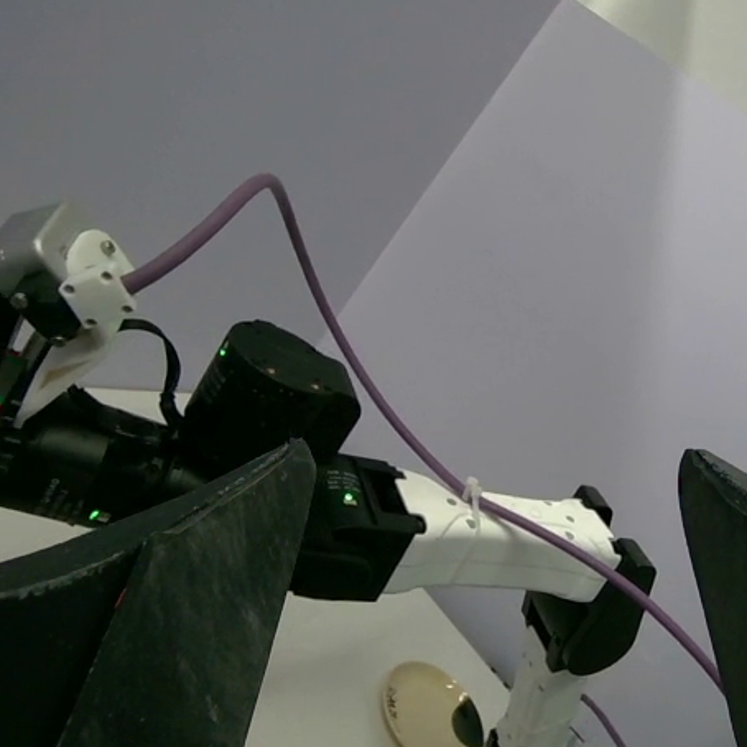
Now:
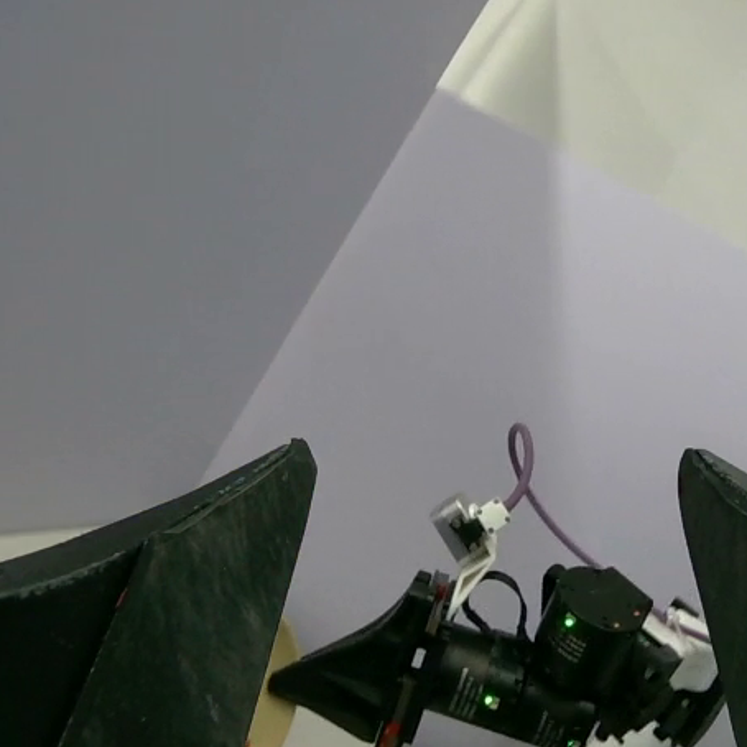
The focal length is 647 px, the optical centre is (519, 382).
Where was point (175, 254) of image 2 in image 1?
[294, 158]
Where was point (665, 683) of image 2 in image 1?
moved
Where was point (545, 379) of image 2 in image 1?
[632, 313]
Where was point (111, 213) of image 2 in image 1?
[241, 114]
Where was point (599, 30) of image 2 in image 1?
out of view
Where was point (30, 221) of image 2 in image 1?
[173, 117]
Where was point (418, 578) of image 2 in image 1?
moved
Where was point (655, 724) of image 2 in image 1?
moved
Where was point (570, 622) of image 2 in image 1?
moved
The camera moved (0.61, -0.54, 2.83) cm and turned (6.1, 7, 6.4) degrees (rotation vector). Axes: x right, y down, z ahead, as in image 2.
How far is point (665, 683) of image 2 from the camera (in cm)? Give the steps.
Same point in image 1: it moved, so can't triangulate
Estimated depth ≈ 43.3 cm
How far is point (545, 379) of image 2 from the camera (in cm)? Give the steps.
Same point in image 1: (632, 313)
Lens distortion: small
With the camera's turn undone = (632, 313) rotated by (-6.1, -7, -6.4) degrees = (547, 375)
Parallax in y = 375 - 379 = -4 px, too small to triangulate
Estimated depth ≈ 96.7 cm
